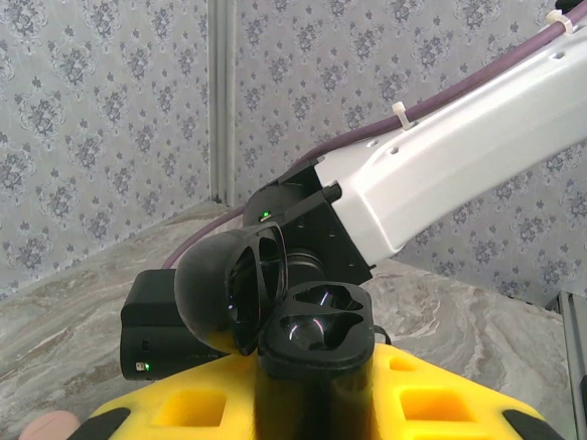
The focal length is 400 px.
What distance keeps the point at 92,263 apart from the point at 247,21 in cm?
54.0

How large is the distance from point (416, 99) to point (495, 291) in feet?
1.274

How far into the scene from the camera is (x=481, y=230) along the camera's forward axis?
0.705 m

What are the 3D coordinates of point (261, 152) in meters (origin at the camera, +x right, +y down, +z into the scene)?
(-0.071, -0.150, 0.886)

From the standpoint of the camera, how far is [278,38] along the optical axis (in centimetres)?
77.0

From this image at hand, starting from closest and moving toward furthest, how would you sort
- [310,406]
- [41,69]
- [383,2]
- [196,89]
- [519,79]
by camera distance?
[310,406] < [519,79] < [41,69] < [383,2] < [196,89]

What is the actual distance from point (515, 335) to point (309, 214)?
504mm

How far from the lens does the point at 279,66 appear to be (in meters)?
0.791

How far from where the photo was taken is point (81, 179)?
64.6 cm

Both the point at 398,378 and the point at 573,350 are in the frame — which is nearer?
the point at 398,378

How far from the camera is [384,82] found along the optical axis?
702 millimetres

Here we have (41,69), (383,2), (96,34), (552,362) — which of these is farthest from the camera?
(383,2)

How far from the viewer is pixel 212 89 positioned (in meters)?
0.853

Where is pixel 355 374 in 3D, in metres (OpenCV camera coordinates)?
(0.010, 0.024, 0.062)

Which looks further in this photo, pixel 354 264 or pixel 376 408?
pixel 354 264

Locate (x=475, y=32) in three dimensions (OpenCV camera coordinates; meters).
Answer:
(0.287, -0.295, 0.607)

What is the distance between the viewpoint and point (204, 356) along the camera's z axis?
0.809 feet

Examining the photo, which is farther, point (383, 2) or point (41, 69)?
point (383, 2)

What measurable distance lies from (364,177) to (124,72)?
0.600 m

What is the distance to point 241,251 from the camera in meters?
0.072

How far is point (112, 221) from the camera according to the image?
721 mm

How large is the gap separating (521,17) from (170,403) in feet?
2.314

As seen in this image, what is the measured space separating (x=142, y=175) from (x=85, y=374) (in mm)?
400
